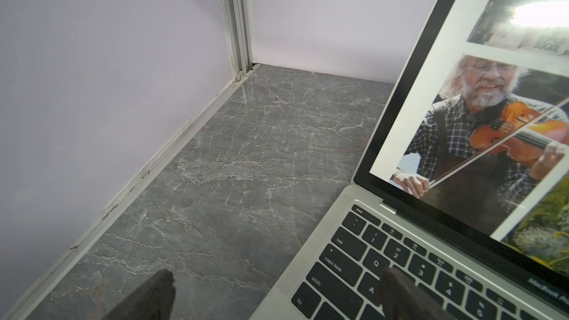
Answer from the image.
* **the laptop seen at <467, 223> offset from the jaw tips along pointing direction:** 7.3 cm
* **the laptop seen at <467, 223> left/right from fingers:** 16.2 cm to the right
